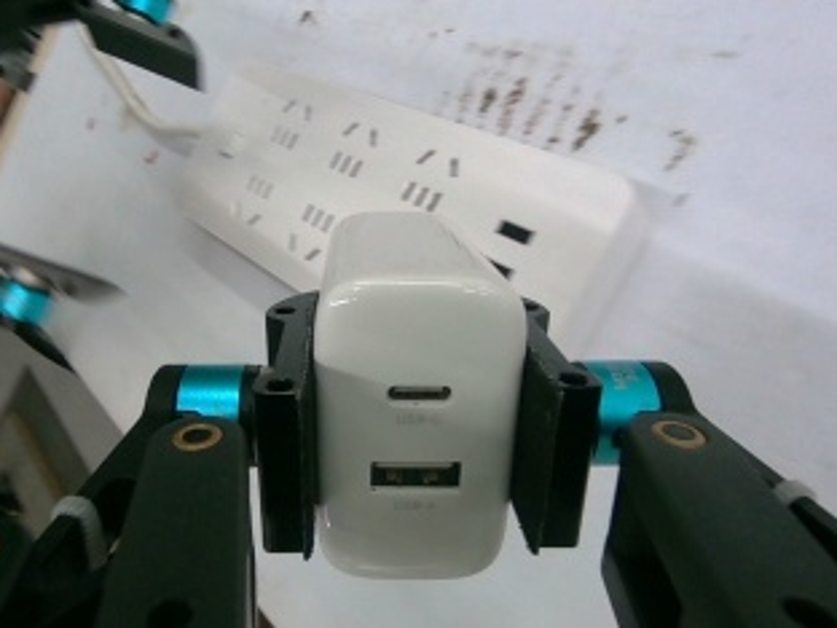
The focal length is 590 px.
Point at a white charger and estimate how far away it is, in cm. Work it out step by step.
Position in the image: (422, 315)
Endpoints: (317, 395), (519, 395)
Apparent size = 519 - 317 = 202 px
Physical size ≈ 3.0 cm
Depth = focal length × physical size / apparent size = 590 × 3.0 / 202 = 8.8 cm
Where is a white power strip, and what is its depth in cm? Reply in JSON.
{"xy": [315, 154], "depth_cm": 25.5}
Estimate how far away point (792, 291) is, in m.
0.169
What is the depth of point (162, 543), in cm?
5.4
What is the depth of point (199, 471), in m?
0.064
